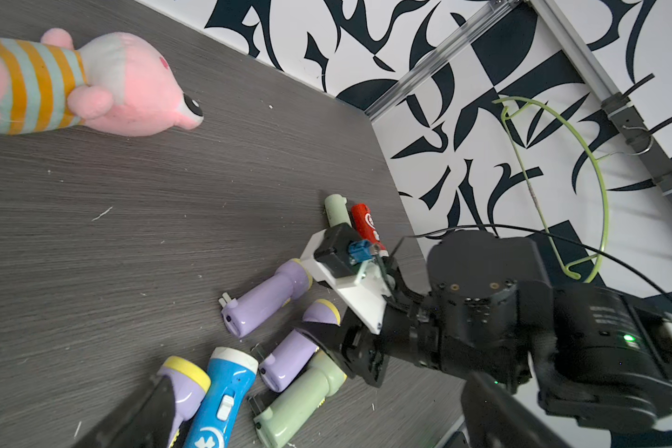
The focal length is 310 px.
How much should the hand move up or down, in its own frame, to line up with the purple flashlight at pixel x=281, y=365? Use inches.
down: 8.2 in

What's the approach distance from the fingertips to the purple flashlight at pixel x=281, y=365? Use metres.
0.178 m

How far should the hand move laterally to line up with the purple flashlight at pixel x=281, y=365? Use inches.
left: 1.4 in

